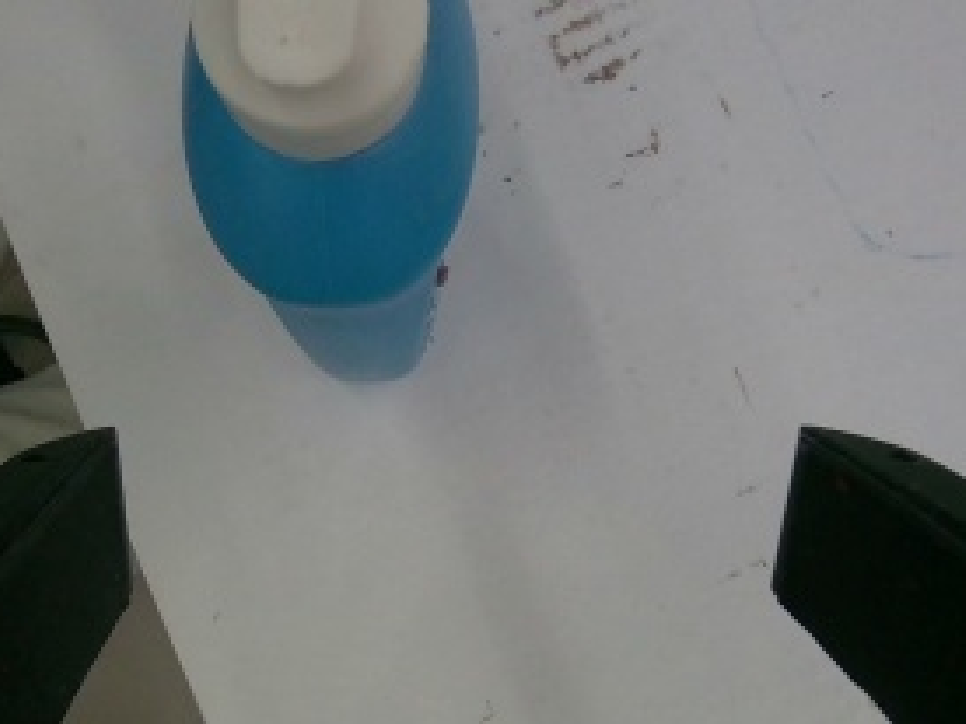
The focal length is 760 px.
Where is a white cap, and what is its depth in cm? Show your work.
Location: (313, 61)
Edges: (211, 80), (418, 80)
Size in the image = 418 − 211 = 207 px
True size ≈ 2.8 cm
Depth = focal length × true size ÷ size in the image = 760 × 2.8 ÷ 207 = 10.3 cm
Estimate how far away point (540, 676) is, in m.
0.285
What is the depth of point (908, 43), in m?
0.289
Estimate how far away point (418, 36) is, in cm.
10.0
